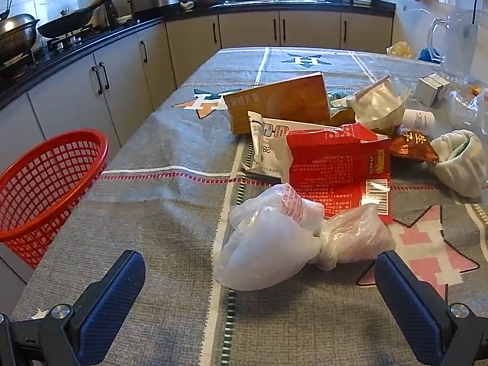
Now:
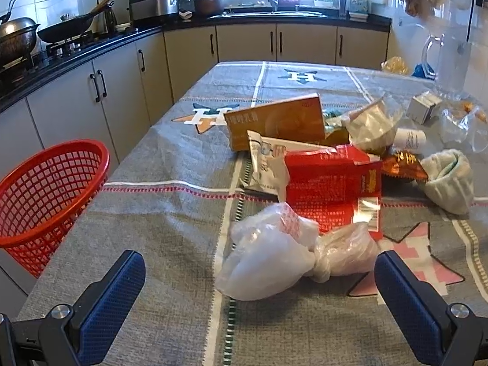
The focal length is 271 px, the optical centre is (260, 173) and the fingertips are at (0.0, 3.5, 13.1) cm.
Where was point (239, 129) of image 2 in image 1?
[240, 111]
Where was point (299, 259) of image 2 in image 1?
[303, 245]
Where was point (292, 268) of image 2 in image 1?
[295, 255]
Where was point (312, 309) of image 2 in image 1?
[317, 300]
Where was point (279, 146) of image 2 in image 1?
[282, 127]
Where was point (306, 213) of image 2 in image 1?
[312, 196]
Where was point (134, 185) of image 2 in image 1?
[132, 172]
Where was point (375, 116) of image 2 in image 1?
[382, 95]
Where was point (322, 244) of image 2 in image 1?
[328, 228]
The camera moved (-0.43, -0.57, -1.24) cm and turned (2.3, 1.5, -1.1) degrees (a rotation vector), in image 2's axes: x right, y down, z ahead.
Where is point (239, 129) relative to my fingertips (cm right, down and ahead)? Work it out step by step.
Same point in image 1: (240, 111)
Lens distortion: small
Without the rotation = (240, 111) rotated by (-2.3, -1.5, 1.1) degrees = (234, 122)
Shift in y = 122 - 129 = -7 px, too small to triangulate
Depth ≈ 27.9 cm
Right of the camera = (x - centre x) · depth / focal length = (239 - 260) · 27.9 / 271 = -2.2 cm
Down from the camera = (y - centre y) · depth / focal length = (129 - 173) · 27.9 / 271 = -4.5 cm
Offset = (right, down, depth) - fingertips = (-2.2, -4.5, 27.9) - (0.0, 3.5, 13.1) = (-2.2, -8.0, 14.8) cm
Between the fingers? no
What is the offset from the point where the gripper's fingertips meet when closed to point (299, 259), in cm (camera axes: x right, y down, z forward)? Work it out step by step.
Same point in image 1: (303, 245)
Lens distortion: small
Without the rotation = (303, 245) rotated by (-2.3, -1.5, 1.1) degrees = (295, 257)
Shift in x = 295 - 299 = -4 px, too small to triangulate
Depth ≈ 14.3 cm
Right of the camera ≈ 2.2 cm
Down from the camera ≈ 4.8 cm
Offset = (right, down, depth) - fingertips = (2.2, 4.8, 14.3) - (0.0, 3.5, 13.1) = (2.2, 1.3, 1.2) cm
Between the fingers? maybe
